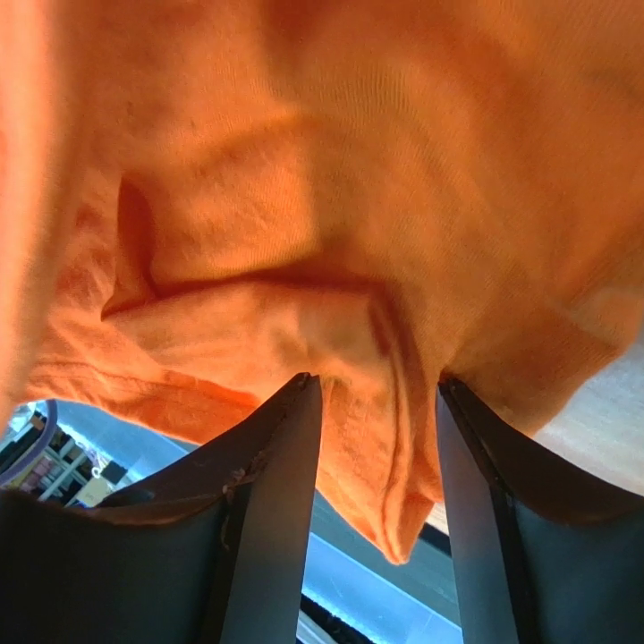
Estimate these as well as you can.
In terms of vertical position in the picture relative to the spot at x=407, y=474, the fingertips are further up.
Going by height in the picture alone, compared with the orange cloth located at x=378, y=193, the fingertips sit lower.
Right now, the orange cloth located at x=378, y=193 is 5.8cm from the gripper tips.
